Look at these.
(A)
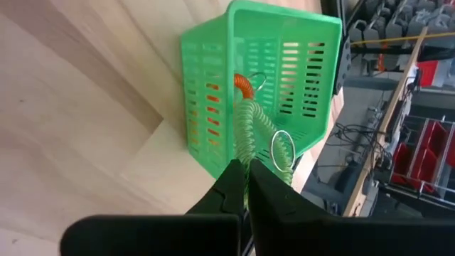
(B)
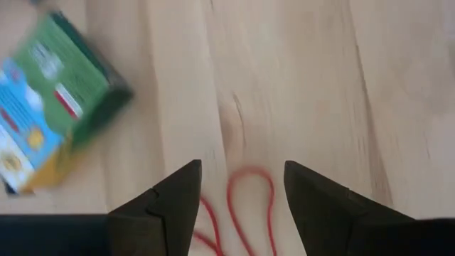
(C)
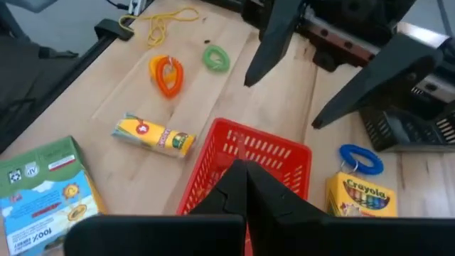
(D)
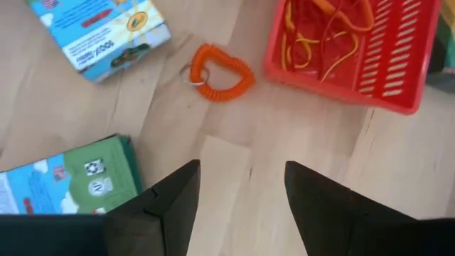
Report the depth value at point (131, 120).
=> Roughly 7.5 inches from the viewpoint.
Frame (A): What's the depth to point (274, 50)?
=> 9.0 inches or so.
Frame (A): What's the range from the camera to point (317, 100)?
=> It's roughly 9.3 inches from the lens.
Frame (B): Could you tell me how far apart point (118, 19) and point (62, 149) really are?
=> Estimated: 4.0 inches.
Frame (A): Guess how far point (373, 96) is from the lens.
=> Its depth is about 92.7 inches.
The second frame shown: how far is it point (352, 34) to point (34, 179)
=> I get 8.8 inches.
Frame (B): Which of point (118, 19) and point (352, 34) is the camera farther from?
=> The farther one is point (118, 19).
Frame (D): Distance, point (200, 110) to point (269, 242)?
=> Approximately 5.1 inches.
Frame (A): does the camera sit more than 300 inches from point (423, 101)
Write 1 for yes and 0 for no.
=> 0
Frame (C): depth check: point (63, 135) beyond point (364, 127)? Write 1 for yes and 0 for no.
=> 0
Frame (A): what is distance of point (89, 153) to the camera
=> About 5.1 inches.
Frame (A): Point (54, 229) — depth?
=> 4.9 inches, roughly.
